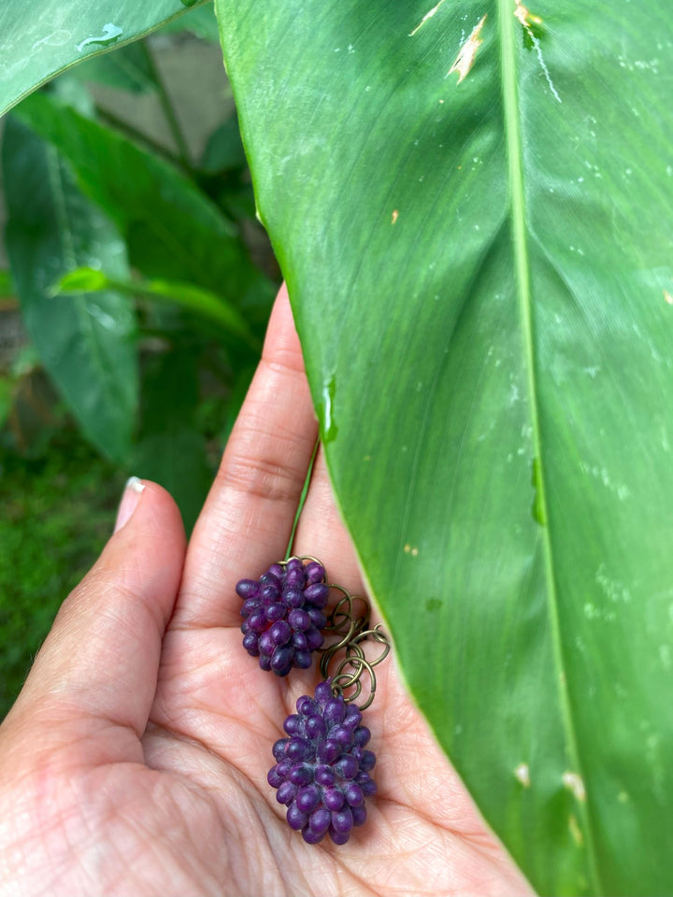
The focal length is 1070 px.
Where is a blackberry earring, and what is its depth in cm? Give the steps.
Location: (331, 735)
Edges: (310, 842), (359, 597)
Span in the image = sqrt((359 - 310)^2 + (842 - 597)^2) = 250 px
Actual span: about 4.7 cm
Distance from the camera = focal length * actual span / span in the image = 1070 * 4.7 / 250 = 20.1 cm
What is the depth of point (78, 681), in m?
0.198
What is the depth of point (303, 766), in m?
0.200
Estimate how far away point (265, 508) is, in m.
0.238
